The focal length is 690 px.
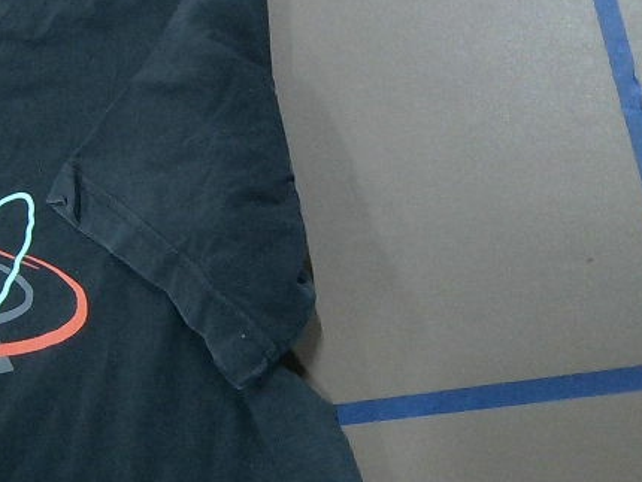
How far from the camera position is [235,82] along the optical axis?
36.5cm

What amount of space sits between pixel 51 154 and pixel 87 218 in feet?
0.173

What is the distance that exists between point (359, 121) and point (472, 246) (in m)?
0.087

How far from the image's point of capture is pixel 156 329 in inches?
14.08

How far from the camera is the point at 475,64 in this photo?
0.344 metres

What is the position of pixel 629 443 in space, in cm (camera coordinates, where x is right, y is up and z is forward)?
(12.6, -8.3, 29.0)

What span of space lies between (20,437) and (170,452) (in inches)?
3.58

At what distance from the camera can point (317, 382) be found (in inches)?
13.11

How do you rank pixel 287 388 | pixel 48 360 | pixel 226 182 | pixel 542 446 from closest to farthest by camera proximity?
pixel 542 446 → pixel 287 388 → pixel 226 182 → pixel 48 360

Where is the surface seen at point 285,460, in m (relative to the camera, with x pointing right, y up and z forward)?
(-0.016, -0.100, 0.319)

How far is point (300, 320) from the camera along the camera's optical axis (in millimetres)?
313

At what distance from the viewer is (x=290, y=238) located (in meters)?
0.327

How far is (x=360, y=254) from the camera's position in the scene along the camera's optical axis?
340 mm

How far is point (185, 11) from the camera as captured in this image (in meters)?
0.386

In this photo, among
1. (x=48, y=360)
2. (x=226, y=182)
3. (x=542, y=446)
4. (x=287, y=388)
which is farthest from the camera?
(x=48, y=360)

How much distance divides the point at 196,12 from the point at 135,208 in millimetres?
116

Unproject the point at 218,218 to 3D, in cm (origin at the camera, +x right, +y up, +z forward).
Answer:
(-5.1, 1.1, 34.0)

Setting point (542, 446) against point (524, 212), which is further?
point (524, 212)

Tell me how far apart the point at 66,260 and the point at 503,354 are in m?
0.239

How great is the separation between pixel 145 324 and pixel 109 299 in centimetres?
2.8

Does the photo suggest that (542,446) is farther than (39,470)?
No

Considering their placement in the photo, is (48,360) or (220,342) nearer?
(220,342)

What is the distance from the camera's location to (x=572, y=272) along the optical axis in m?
0.310
